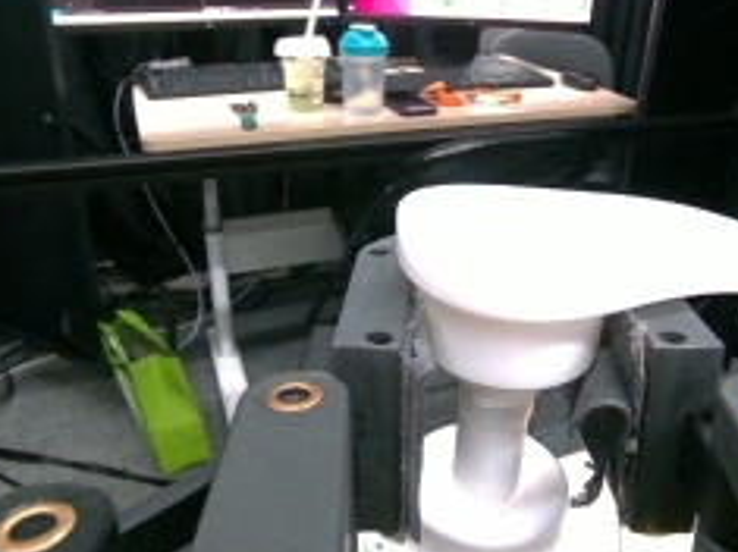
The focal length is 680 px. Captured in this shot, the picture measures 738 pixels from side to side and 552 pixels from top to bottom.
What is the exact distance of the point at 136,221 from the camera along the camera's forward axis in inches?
79.61

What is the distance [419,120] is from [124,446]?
98.1 centimetres

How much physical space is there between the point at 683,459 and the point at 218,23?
152.2 centimetres

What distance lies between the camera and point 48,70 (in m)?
1.33

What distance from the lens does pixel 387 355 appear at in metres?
0.08

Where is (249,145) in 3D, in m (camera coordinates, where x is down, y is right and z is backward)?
(-0.205, -0.183, -1.086)

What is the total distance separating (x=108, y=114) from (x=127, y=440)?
2.539ft

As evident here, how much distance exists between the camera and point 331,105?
1.35m

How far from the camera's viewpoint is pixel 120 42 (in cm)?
162.6

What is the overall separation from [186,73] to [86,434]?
0.84 m

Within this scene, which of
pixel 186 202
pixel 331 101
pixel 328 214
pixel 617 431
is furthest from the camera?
pixel 186 202

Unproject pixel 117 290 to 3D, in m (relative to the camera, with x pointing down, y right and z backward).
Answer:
(0.041, -0.755, -2.156)

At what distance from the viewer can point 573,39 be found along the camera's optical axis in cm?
206.1

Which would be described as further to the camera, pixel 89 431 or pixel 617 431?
pixel 89 431

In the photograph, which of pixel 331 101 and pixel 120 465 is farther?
pixel 120 465

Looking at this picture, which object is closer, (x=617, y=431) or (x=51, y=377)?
(x=617, y=431)

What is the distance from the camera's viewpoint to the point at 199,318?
1.97 m

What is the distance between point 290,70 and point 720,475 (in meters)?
1.27

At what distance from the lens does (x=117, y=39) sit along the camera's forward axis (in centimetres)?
161.1

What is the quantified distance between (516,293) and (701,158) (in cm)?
148.5

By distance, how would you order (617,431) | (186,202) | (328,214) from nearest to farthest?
(617,431) → (328,214) → (186,202)

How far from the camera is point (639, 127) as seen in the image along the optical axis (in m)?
1.25

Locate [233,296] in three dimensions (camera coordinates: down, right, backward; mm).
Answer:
(59, -391, -2065)
